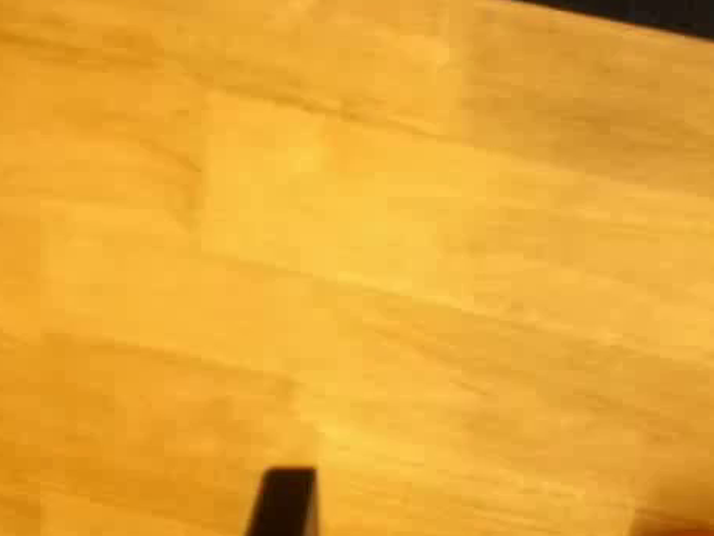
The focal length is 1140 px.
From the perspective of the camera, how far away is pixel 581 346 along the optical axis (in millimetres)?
543

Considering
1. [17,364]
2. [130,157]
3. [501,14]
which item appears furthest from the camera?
[17,364]

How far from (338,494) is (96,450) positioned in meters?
0.14

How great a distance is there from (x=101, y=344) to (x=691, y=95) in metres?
0.32

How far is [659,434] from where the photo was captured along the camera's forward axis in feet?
1.78

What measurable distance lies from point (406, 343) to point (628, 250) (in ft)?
0.38

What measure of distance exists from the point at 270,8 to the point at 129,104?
8.6 cm

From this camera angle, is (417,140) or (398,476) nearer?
(417,140)

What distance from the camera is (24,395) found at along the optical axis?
62.4cm

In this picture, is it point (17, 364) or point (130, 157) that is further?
point (17, 364)

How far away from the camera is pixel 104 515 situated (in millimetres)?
627

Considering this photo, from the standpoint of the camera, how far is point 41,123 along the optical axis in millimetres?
586

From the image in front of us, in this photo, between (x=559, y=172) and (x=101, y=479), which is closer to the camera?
(x=559, y=172)

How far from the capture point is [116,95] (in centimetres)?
57.3

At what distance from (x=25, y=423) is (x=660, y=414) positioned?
34.0 cm

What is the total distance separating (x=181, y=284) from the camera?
0.59 meters

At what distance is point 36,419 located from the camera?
624mm

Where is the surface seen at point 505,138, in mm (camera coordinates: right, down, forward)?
(69, -59, 531)

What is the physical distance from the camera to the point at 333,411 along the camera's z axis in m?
0.58

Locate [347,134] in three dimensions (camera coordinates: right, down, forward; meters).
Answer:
(-0.004, -0.063, 0.549)

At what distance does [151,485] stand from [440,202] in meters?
0.23

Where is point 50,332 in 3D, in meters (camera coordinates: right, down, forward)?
(-0.162, 0.035, 0.611)

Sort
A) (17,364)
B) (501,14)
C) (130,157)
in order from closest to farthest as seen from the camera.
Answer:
(501,14), (130,157), (17,364)
